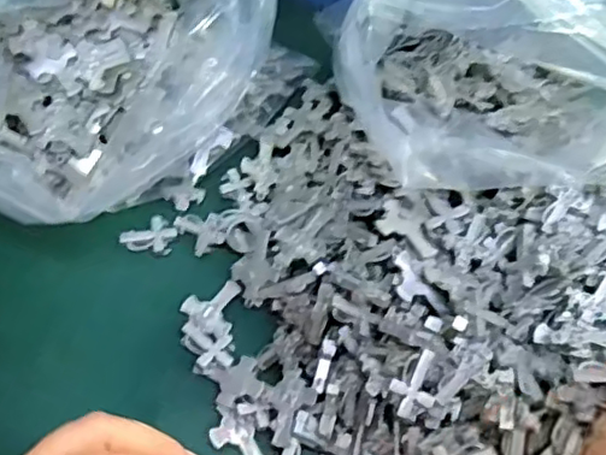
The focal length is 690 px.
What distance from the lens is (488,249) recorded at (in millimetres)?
388

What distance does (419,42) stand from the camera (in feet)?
1.63

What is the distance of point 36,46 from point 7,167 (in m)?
0.11

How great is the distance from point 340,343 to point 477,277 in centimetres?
8.3

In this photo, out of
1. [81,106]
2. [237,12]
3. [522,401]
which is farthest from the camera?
[81,106]

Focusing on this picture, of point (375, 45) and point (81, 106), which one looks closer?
point (375, 45)

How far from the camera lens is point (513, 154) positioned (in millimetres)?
413

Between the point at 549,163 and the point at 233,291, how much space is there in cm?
19.7

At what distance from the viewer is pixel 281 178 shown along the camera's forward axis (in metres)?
0.45

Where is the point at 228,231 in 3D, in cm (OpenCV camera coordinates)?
(-4.7, 0.3, 42.7)

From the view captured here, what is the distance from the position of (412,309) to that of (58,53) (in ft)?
0.89

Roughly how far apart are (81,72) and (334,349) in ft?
0.78

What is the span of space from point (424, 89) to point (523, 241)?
124 millimetres

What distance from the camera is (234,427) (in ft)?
1.22

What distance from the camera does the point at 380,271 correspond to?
1.273ft

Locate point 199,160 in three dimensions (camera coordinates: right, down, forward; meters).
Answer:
(-0.069, -0.044, 0.447)

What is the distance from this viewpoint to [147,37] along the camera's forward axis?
0.46 meters

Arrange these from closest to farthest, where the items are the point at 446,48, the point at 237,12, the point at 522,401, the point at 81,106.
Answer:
the point at 522,401
the point at 237,12
the point at 81,106
the point at 446,48

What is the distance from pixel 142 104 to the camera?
1.446 feet

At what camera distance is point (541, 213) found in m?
0.40

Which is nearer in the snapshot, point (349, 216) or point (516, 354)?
point (516, 354)

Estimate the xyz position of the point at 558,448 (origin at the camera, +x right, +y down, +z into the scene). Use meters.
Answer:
(0.121, 0.106, 0.340)

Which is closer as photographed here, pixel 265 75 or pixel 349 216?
pixel 349 216
